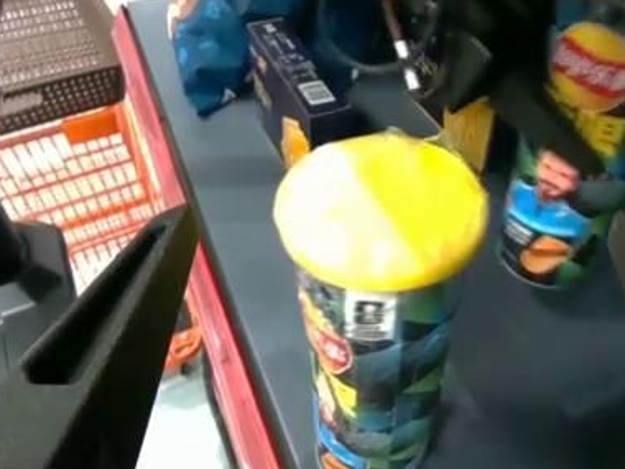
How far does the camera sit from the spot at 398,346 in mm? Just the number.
192
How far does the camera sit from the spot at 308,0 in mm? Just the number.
547
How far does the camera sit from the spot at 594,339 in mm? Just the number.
363
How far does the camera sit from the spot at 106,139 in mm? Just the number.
970
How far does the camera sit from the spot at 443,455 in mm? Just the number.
325
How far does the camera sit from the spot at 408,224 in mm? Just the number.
171
